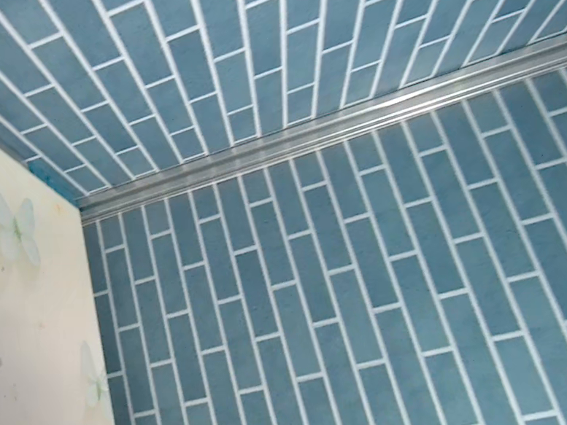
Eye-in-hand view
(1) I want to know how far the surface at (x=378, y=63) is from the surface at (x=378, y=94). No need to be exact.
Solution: About 9 centimeters, straight-line.
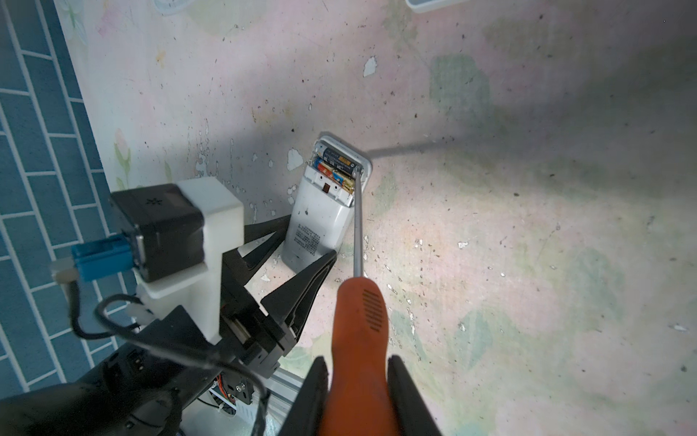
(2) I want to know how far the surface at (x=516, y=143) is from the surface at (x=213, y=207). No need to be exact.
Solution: About 17 centimeters, straight-line.
